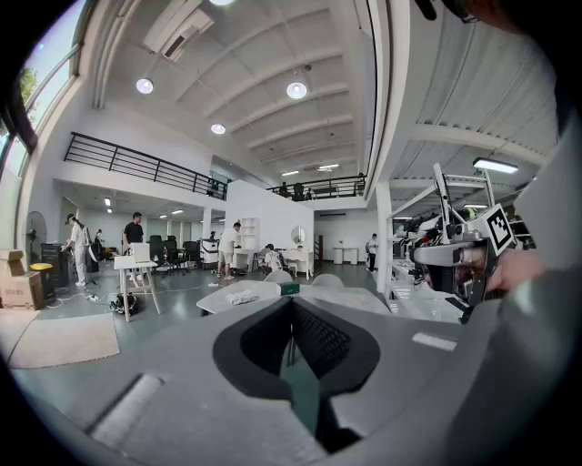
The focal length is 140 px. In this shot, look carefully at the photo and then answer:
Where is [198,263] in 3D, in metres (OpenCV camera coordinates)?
(-3.341, 1.242, 4.420)

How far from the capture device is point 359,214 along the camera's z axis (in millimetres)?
5995

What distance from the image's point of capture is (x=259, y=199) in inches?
202.03

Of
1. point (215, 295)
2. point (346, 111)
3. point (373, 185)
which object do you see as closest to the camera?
point (215, 295)

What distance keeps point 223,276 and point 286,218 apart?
2787mm

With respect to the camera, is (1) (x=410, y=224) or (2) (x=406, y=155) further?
(2) (x=406, y=155)

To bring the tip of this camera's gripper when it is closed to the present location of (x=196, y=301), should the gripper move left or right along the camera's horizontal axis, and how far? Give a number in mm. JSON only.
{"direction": "left", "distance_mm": 1722}

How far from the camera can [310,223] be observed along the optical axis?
4.459m

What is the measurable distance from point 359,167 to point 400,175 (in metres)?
5.031

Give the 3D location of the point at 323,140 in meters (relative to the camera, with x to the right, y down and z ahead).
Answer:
(1.760, -4.688, 6.357)

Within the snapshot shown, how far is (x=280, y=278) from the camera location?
4.818 ft

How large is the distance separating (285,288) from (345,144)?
8049 mm

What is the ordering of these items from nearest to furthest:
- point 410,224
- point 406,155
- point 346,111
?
point 410,224 → point 406,155 → point 346,111

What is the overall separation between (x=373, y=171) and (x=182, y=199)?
19.947 feet

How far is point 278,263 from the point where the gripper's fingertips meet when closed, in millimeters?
3484

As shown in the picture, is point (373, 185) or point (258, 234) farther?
point (258, 234)

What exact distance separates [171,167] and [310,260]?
19.293 feet

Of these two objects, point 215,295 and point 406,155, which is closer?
point 215,295

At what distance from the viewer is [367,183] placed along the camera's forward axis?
3587 millimetres

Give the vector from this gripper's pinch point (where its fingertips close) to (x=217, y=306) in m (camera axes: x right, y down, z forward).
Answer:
(-0.455, 0.423, 0.619)

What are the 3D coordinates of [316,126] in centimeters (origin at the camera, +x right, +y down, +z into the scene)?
(124.8, -473.2, 537.9)

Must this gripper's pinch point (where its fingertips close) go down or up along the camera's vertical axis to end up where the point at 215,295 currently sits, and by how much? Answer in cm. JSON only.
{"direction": "down", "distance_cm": 43.1}

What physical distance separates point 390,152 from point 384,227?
1572mm

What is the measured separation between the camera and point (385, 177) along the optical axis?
2.395 meters

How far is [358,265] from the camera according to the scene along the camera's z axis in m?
5.663

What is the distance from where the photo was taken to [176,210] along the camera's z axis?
528.8 cm

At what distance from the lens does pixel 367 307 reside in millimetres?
754
